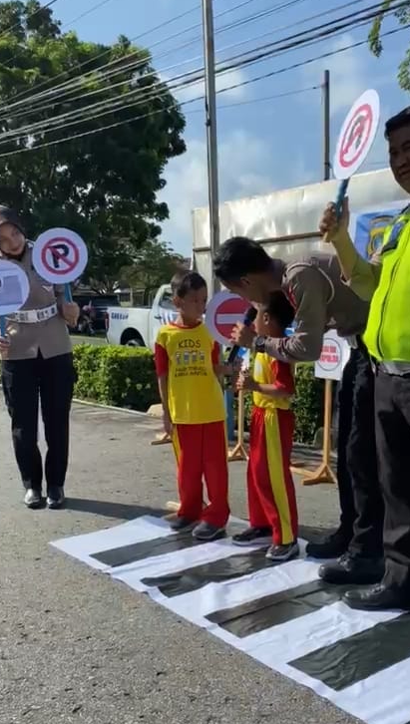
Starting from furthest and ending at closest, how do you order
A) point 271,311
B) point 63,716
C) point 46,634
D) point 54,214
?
point 54,214 → point 271,311 → point 46,634 → point 63,716

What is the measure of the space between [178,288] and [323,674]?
225 centimetres

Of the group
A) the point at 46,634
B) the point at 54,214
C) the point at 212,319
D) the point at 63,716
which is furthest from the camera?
the point at 54,214

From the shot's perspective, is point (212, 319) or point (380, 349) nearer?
point (380, 349)

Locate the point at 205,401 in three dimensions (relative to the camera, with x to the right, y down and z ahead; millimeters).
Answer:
(6, 227, 4264)

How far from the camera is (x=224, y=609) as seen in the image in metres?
3.26

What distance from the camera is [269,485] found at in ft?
12.6

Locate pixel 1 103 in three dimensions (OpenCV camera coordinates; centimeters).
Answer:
(-691, -879, 2526)

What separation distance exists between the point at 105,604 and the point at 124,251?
26.7m

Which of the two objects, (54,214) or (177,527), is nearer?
(177,527)

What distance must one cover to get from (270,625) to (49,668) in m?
0.92

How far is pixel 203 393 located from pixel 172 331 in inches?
16.4

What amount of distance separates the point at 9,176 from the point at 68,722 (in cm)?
2522

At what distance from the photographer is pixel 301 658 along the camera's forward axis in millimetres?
2804

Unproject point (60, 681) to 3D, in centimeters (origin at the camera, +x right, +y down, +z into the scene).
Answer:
(-53, 116, 268)

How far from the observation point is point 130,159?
2516cm

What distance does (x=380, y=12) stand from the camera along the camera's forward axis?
30.5 feet

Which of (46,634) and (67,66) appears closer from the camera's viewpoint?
(46,634)

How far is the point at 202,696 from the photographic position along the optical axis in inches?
101

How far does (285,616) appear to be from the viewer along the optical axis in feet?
10.4

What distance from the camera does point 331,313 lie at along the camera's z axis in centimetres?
342

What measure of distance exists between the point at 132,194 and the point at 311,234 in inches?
768

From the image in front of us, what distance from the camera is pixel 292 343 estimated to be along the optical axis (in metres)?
3.27
